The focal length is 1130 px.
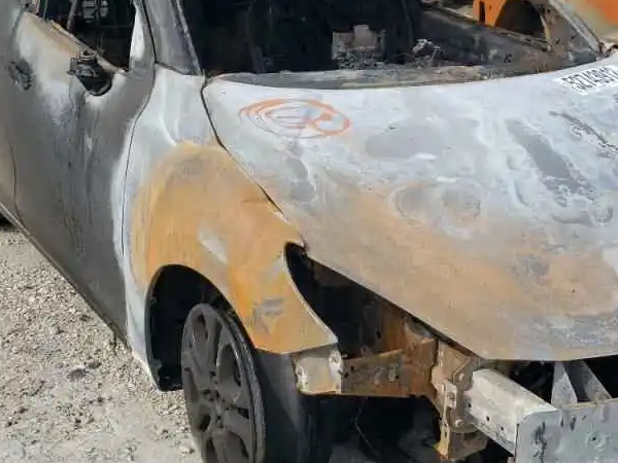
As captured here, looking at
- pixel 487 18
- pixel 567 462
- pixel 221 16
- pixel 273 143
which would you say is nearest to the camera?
pixel 567 462

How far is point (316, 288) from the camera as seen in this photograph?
304 centimetres

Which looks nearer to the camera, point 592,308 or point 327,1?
point 592,308

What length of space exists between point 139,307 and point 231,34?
145cm

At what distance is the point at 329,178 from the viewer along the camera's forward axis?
3.03 metres

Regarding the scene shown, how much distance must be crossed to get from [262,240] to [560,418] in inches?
34.3

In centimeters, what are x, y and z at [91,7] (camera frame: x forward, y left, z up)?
(433, 82, 85)

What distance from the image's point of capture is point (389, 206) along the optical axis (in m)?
2.97

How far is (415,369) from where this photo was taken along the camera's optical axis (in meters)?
2.83

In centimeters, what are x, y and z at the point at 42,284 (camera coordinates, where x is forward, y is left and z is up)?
(487, 111, -22)

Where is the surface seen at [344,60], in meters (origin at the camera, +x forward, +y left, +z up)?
(4.61, -0.15, 0.70)

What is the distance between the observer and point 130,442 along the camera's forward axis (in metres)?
3.69

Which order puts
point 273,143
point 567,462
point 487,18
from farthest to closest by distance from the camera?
1. point 487,18
2. point 273,143
3. point 567,462

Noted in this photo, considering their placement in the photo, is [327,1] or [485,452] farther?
[327,1]

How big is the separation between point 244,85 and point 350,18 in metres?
1.57

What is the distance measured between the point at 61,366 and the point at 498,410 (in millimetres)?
2052

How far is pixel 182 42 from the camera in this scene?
11.3 feet

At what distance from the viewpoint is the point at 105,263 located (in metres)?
3.70

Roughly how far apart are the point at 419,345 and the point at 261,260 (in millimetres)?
454

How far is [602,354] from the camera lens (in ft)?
8.88

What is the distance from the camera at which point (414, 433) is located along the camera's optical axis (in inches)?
126

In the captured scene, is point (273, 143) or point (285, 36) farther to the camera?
point (285, 36)

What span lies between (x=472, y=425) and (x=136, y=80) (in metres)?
1.55
